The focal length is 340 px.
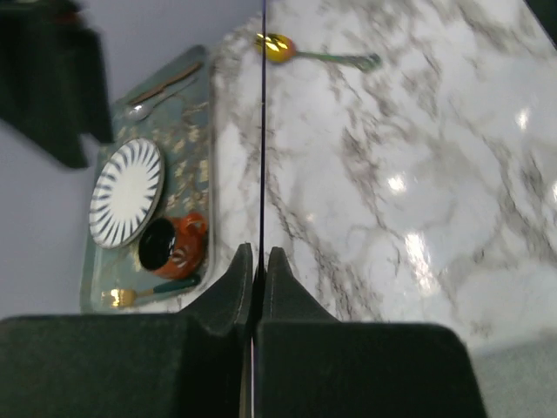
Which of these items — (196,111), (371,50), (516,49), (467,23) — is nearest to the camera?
(516,49)

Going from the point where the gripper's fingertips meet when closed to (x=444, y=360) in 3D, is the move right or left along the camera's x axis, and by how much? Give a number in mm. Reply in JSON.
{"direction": "right", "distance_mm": 21}

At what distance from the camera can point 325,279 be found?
0.36 meters

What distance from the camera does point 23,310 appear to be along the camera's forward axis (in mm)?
520

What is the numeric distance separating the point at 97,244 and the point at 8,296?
0.14 metres

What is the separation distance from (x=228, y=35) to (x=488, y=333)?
0.56 m

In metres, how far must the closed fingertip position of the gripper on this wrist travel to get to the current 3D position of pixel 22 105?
0.15

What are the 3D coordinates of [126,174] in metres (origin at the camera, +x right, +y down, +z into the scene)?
(-0.258, -0.064, 0.568)

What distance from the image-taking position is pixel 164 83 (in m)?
0.61

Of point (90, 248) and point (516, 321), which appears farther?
point (90, 248)

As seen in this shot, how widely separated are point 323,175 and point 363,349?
371mm

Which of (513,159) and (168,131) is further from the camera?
(168,131)

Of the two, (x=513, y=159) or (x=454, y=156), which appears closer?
(x=513, y=159)

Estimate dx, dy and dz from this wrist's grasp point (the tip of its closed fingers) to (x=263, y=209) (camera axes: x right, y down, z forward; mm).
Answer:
(-16, -23, 278)

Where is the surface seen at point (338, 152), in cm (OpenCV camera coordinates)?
(6.7, -6.9, 39.3)

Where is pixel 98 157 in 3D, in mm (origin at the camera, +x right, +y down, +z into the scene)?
(-347, -106, 644)

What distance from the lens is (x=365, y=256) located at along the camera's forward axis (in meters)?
0.34

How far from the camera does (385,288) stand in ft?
1.06

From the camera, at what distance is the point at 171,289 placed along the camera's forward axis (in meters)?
0.45

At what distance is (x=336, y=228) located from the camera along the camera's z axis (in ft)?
1.21

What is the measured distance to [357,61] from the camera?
1.370 ft

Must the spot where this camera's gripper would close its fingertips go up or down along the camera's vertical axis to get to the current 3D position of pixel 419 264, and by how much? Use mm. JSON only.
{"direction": "down", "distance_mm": 29}

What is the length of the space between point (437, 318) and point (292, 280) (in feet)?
0.81

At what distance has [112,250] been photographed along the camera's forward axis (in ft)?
1.78

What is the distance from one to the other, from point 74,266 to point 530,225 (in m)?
0.65

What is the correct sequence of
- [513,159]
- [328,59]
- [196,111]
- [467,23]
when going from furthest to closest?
[196,111]
[328,59]
[467,23]
[513,159]

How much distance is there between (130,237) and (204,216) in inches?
5.48
